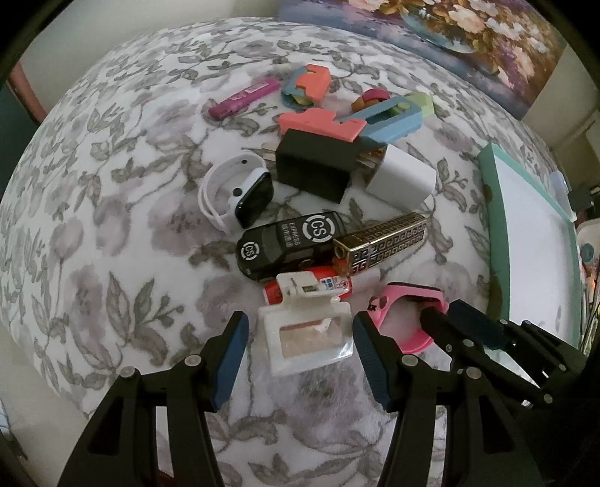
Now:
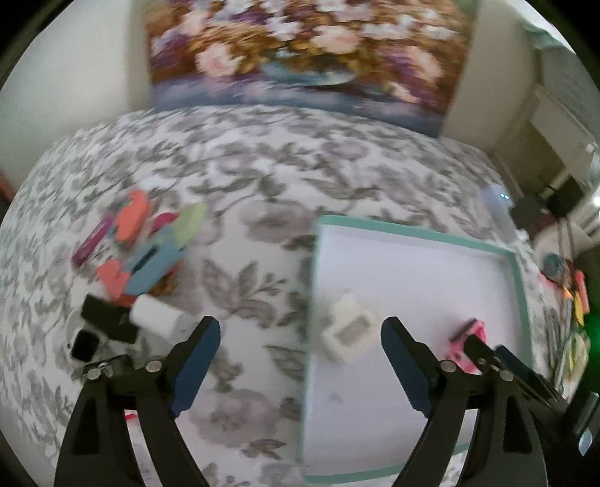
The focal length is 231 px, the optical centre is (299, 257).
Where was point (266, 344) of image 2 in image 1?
[465, 225]
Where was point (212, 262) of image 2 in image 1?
[415, 148]
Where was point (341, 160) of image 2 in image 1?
[472, 111]
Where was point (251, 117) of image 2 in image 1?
[391, 51]
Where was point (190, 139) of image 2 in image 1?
[341, 48]
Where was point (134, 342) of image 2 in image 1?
[340, 202]
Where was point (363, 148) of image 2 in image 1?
[481, 108]
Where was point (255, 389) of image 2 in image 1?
[462, 263]
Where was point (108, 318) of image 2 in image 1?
[348, 155]
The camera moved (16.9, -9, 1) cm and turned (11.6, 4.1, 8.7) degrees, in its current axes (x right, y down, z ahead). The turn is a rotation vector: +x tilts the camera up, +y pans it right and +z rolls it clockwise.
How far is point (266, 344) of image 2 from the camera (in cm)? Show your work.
Match in image 1: (465, 225)
Lens distortion: too large to triangulate
Depth ≈ 18.3 cm
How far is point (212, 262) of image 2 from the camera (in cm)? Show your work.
Match in image 1: (415, 148)
Lens distortion: too large to triangulate
Depth ≈ 21.1 cm
